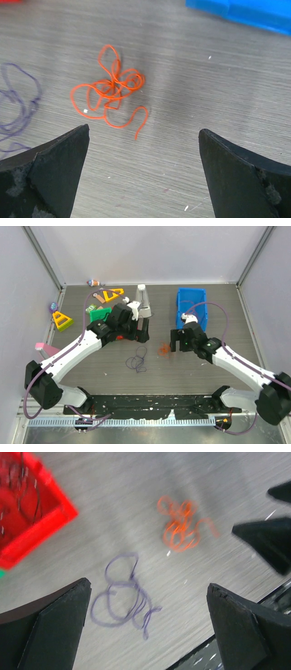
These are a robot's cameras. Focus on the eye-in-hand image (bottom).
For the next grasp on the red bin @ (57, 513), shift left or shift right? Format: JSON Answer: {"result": "left"}
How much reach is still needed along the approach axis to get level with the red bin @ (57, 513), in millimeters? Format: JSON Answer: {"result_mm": 122}
